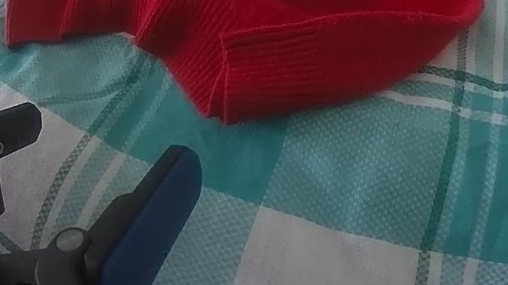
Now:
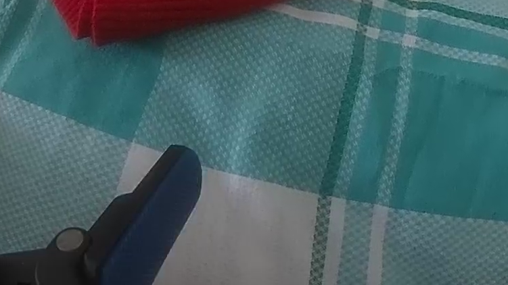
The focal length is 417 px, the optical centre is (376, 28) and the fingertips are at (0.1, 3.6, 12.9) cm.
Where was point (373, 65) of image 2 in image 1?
[467, 140]
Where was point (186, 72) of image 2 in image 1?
[307, 148]
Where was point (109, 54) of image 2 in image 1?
[235, 131]
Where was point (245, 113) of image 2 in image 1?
[360, 182]
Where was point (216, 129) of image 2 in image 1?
[334, 196]
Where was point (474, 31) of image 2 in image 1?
out of view
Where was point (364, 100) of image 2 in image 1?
[459, 170]
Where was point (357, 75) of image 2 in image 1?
[454, 150]
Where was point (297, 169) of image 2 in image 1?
[403, 229]
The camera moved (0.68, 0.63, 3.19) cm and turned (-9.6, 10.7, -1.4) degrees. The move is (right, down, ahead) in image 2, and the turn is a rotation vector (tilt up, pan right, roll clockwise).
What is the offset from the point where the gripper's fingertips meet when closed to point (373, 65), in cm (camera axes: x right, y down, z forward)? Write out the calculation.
In image 1: (467, 140)
Lens distortion: too large to triangulate
Estimated depth ≈ 17.5 cm
Right of the camera = (x − centre x) × depth ÷ focal length = (373 − 376) × 17.5 ÷ 417 = -0.1 cm
Down from the camera = (y − centre y) × depth ÷ focal length = (65 − 28) × 17.5 ÷ 417 = 1.6 cm
From the fingertips = (right, down, depth) − fingertips = (-0.1, 1.6, 17.5) − (0.1, 3.6, 12.9) = (-0.2, -2.0, 4.6) cm
If I closed now, would that point be between the fingertips? no
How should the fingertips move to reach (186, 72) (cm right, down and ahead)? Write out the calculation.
In image 1: (307, 148)
Lens distortion: too large to triangulate
Estimated depth ≈ 15.3 cm
Right of the camera ≈ -7.5 cm
Down from the camera ≈ 1.8 cm
From the fingertips = (right, down, depth) − fingertips = (-7.5, 1.8, 15.3) − (0.1, 3.6, 12.9) = (-7.6, -1.8, 2.4) cm
If I closed now, would that point be between the fingertips? no
